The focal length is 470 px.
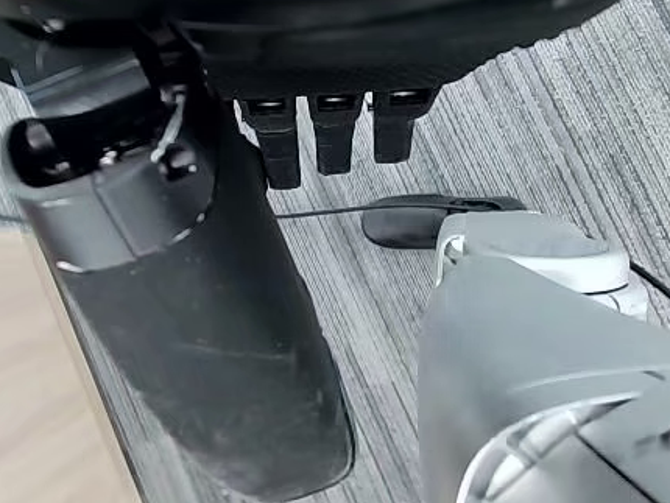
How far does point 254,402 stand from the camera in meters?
0.08

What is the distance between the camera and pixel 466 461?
12.4cm

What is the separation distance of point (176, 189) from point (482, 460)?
0.334 feet

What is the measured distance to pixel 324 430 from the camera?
0.323ft

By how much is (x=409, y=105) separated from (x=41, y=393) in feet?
2.06

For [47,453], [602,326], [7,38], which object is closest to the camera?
[7,38]

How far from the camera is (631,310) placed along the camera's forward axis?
310 mm

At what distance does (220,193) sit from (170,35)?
0.069ft

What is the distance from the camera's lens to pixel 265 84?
6.3cm

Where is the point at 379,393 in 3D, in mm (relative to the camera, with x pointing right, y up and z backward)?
(58, -190, -654)

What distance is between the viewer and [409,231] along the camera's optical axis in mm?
601

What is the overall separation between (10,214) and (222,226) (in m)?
0.75

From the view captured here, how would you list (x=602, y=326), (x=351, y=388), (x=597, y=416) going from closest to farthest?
(x=597, y=416) → (x=602, y=326) → (x=351, y=388)

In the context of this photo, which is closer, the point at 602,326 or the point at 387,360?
the point at 602,326

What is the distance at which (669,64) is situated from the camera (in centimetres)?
57.3

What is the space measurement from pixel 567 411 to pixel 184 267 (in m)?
0.10

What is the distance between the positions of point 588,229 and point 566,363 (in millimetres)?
527

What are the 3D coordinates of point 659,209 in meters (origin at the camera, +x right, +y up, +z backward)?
(0.374, 0.050, -0.591)

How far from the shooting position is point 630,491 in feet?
0.33

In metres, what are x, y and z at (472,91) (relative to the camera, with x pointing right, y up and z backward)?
(0.168, 0.198, -0.592)

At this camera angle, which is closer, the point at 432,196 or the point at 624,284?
the point at 624,284

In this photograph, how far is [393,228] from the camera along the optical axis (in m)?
0.60
